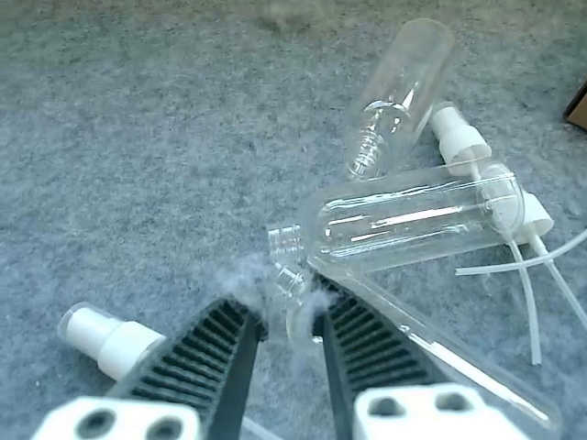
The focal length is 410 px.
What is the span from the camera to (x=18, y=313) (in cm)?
19.5

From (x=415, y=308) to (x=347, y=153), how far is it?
0.096 meters

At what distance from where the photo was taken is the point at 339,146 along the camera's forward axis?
242 mm

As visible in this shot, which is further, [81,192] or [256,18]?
[256,18]

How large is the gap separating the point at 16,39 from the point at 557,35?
396 millimetres

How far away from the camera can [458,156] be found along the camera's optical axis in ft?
0.717

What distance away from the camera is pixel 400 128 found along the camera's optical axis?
0.243 m

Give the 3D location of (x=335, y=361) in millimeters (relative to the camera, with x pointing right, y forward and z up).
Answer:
(10, 98, -34)

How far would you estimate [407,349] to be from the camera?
0.320 ft

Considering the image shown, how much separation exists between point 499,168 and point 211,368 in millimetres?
178

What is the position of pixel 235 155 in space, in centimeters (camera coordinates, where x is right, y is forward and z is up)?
(-3.4, 24.2, 3.6)

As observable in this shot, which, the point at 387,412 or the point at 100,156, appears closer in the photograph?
the point at 387,412

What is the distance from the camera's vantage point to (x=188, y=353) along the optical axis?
97mm

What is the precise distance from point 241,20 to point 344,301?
264mm

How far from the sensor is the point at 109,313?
19.3cm

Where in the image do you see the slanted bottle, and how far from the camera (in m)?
[459,366], 0.139 m

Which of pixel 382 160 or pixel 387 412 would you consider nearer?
pixel 387 412

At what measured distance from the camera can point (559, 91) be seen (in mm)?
260
